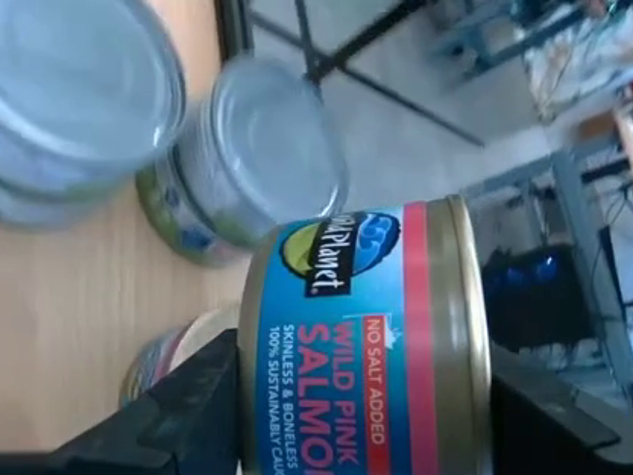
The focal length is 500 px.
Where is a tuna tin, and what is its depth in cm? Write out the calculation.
Pixel: (365, 349)
Edge pixels: (242, 377), (490, 371)
Apparent size = √((490 - 242)² + (377 - 371)²) = 248 px
Actual size ≈ 4.1 cm
Depth = focal length × actual size / apparent size = 500 × 4.1 / 248 = 8.3 cm
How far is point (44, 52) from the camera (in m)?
0.16
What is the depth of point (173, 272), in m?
0.24
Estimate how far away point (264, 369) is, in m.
0.09
